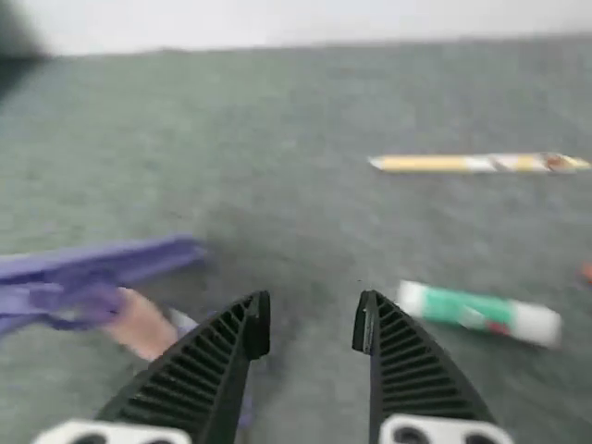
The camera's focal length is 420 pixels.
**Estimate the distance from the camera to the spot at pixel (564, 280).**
0.250 m

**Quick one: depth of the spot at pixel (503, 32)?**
0.378 m

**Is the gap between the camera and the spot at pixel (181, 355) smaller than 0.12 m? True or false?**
True

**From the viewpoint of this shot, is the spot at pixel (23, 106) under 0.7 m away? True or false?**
True

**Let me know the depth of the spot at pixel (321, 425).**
0.232 m

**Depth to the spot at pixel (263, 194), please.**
0.328 m

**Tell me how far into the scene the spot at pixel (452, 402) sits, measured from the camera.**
0.081 m

